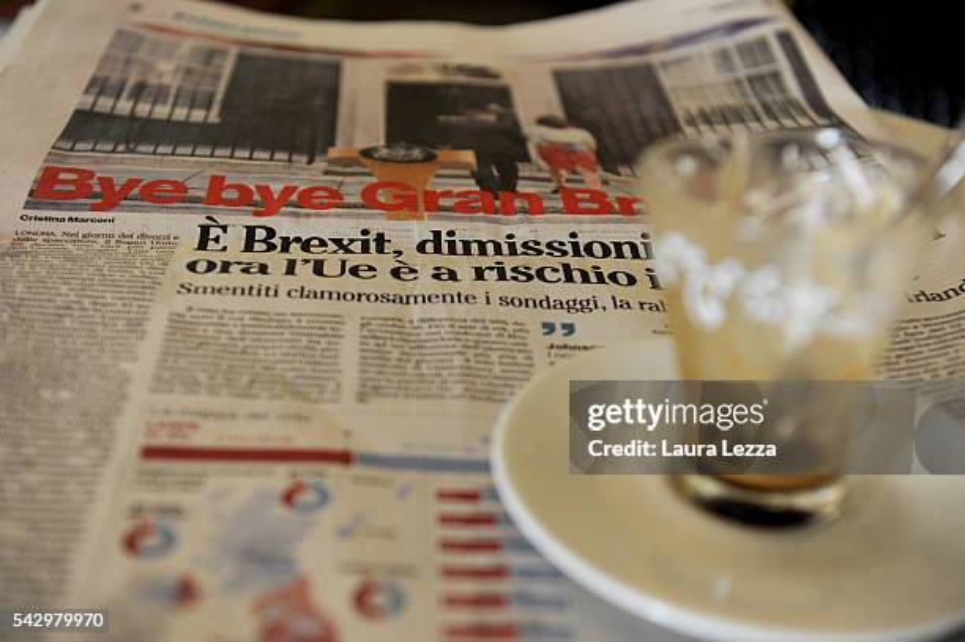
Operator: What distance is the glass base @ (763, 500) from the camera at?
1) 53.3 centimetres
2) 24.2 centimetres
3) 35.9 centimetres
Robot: 3
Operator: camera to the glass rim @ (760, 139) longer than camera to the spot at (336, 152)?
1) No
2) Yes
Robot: 1
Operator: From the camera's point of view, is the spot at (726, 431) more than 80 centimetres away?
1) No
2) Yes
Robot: 1
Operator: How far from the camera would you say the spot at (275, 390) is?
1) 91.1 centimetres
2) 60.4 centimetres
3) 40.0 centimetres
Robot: 3
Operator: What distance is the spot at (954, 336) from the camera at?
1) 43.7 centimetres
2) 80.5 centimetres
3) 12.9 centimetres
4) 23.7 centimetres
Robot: 1
